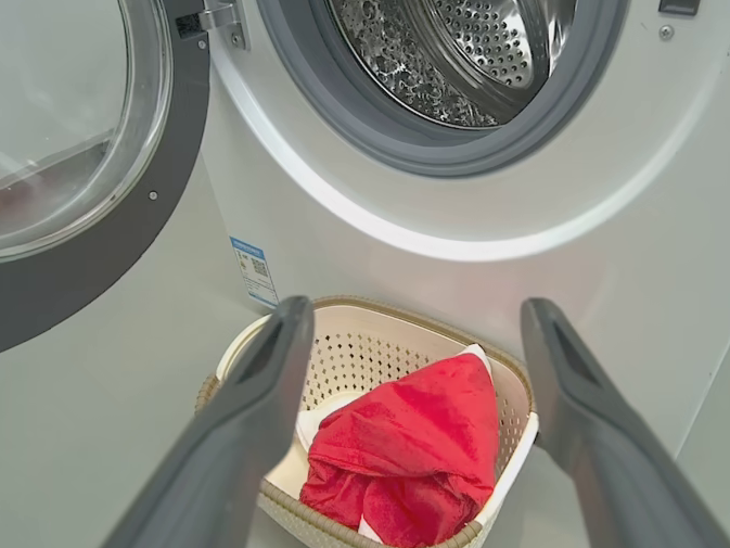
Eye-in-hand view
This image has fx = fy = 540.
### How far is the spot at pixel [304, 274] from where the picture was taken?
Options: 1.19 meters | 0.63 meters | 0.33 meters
0.63 meters

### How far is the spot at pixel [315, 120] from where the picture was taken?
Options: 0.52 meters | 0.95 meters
0.52 meters

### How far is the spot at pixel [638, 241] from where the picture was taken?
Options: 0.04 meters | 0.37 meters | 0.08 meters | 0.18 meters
0.37 meters

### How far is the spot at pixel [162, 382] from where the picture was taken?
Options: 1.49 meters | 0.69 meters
0.69 meters

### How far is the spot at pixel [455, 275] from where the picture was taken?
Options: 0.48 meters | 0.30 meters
0.48 meters

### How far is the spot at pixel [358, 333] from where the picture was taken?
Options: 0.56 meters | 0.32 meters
0.56 meters

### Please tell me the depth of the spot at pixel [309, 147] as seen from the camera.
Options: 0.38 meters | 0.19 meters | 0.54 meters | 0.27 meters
0.54 meters

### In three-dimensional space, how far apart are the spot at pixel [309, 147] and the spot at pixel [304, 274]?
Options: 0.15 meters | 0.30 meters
0.15 meters

